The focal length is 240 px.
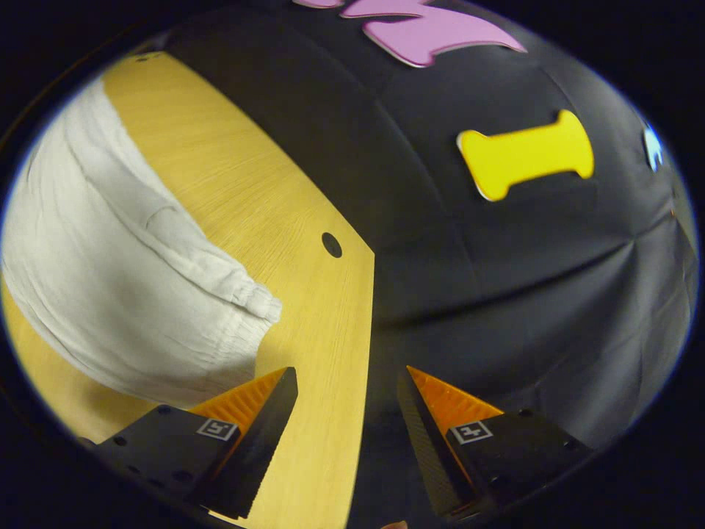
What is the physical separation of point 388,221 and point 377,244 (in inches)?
3.42

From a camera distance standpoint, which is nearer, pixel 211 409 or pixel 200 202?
pixel 211 409

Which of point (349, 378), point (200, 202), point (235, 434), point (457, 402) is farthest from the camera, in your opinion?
point (349, 378)

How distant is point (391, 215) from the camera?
531 millimetres

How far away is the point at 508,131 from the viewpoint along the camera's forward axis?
0.302 metres

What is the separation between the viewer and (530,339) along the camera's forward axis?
0.426 m

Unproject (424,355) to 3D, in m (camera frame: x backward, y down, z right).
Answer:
(-0.530, 0.256, 0.182)

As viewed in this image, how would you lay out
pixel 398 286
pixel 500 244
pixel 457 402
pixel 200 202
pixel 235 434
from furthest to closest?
1. pixel 398 286
2. pixel 500 244
3. pixel 200 202
4. pixel 457 402
5. pixel 235 434

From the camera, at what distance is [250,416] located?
0.079m

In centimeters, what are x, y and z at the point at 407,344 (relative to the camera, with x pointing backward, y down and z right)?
(-55.9, 23.0, 14.1)

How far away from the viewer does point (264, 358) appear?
0.217m

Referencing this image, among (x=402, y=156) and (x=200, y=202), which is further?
(x=402, y=156)

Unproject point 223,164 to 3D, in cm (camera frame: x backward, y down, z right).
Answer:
(-29.4, -17.8, -19.8)

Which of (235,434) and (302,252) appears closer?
(235,434)

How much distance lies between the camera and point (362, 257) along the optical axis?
54.5 cm

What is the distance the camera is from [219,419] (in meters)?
0.071

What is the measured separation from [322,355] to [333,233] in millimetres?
284

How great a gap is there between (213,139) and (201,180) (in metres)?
0.123

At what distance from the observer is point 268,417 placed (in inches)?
3.19

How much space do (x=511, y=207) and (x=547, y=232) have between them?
141 millimetres

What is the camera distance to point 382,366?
56.3cm

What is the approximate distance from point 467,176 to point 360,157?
0.222 metres

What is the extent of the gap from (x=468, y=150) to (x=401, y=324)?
1.593ft
